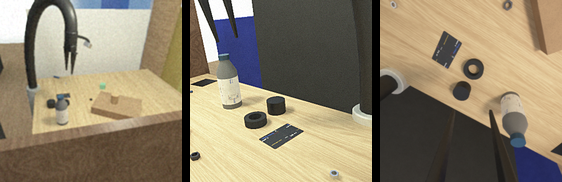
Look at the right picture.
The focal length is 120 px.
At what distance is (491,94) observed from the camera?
1.226 feet

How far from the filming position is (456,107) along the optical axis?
42.4 centimetres

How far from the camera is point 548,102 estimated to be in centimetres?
35.5

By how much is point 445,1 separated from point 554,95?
367 millimetres

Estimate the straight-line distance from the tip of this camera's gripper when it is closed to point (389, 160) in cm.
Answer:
56.6

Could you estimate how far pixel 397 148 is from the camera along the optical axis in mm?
559

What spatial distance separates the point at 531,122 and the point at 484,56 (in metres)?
0.273

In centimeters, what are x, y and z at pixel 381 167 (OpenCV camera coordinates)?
(-35.6, 30.4, 48.4)

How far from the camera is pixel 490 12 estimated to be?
0.869 ft

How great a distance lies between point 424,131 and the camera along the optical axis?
2.221 ft

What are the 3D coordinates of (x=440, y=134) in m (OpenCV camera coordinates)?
(-0.181, 0.254, 0.710)

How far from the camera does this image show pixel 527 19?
26.0 cm

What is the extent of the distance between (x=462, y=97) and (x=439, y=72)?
10.4 centimetres

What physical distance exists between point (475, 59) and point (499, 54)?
0.064 metres

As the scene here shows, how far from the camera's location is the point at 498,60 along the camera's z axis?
31.7 centimetres

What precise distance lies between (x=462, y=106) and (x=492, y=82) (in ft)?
0.447

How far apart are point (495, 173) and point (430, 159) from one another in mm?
382

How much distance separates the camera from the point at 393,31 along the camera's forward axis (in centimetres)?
32.3

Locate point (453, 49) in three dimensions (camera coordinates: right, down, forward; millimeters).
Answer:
(-47, -110, 320)
